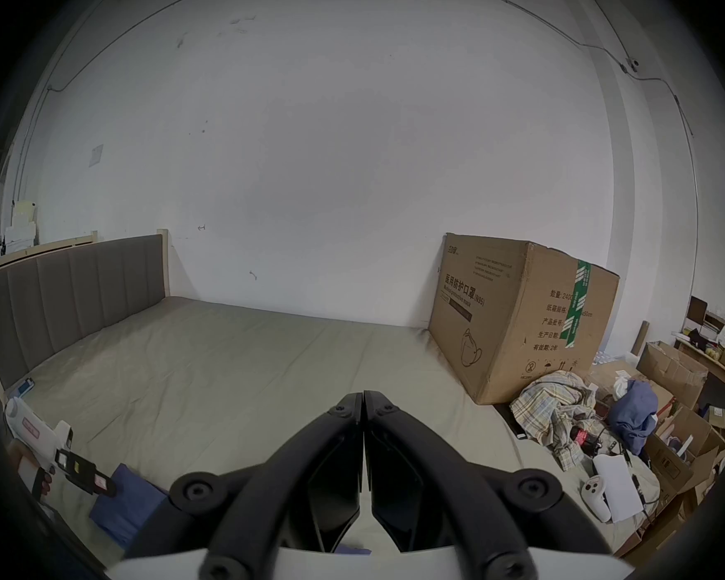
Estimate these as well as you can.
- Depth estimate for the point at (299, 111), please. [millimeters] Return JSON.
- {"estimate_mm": 915}
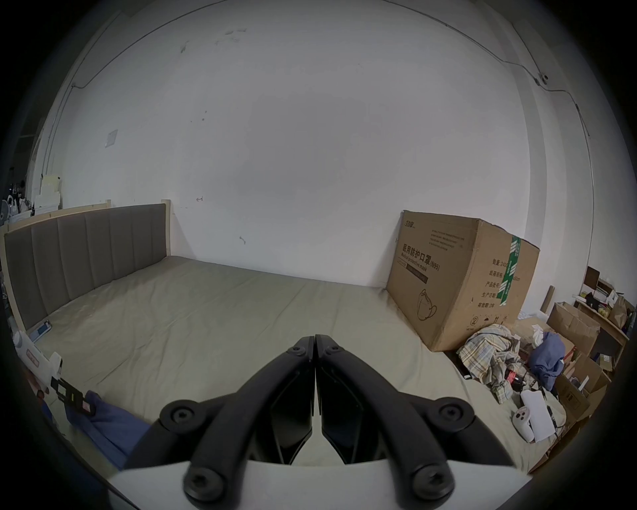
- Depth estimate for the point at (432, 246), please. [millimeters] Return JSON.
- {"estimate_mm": 712}
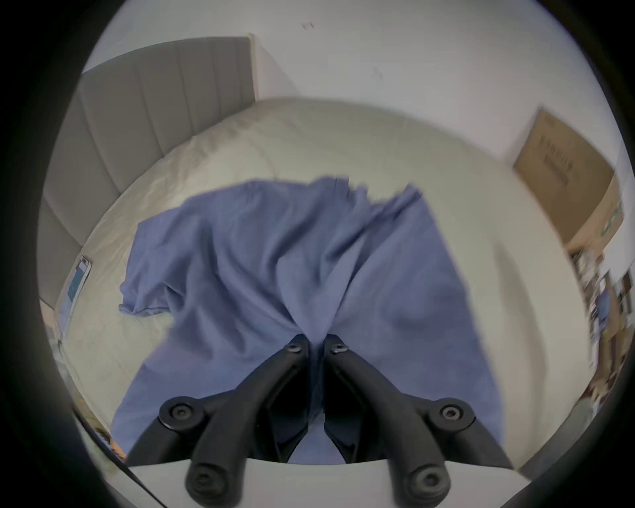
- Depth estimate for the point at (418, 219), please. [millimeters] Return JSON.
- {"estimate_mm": 230}
